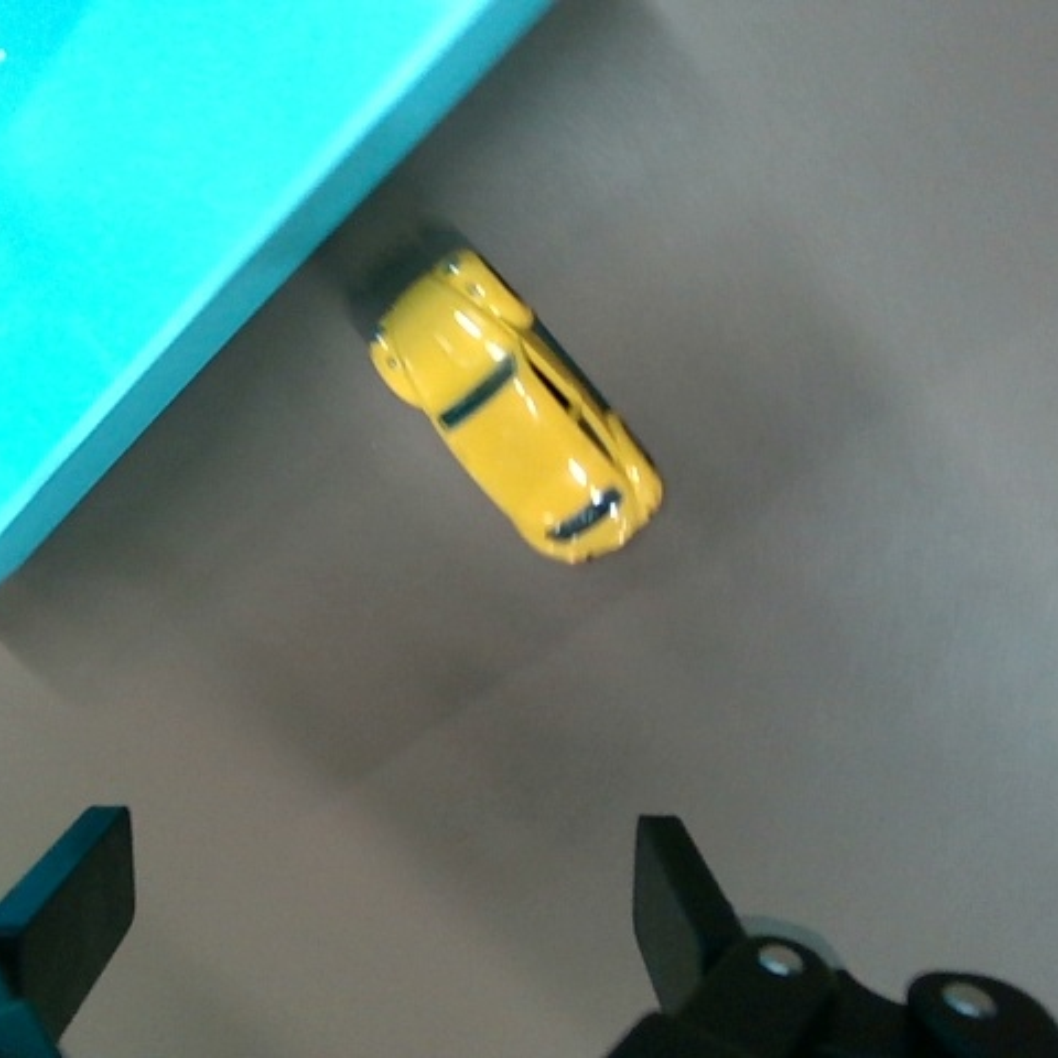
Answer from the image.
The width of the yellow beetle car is 4.8 cm.
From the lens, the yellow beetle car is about 25.9 cm away.
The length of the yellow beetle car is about 11.6 cm.
